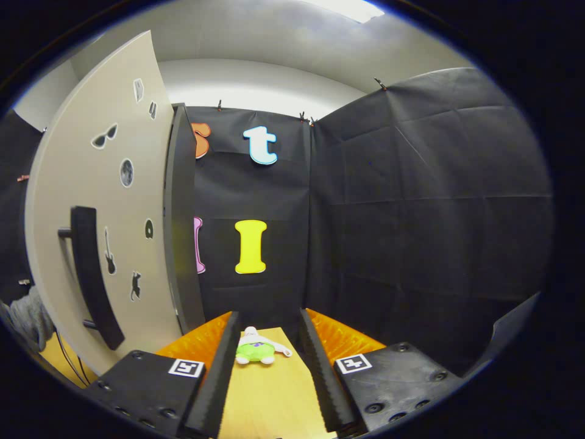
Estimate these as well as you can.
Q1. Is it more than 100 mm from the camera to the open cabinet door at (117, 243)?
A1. yes

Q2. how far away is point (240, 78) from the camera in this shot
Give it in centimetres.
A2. 110 cm

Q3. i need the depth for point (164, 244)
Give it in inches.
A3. 14 in

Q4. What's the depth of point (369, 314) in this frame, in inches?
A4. 28 in

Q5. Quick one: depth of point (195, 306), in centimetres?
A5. 50 cm

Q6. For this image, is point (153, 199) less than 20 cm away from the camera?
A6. no

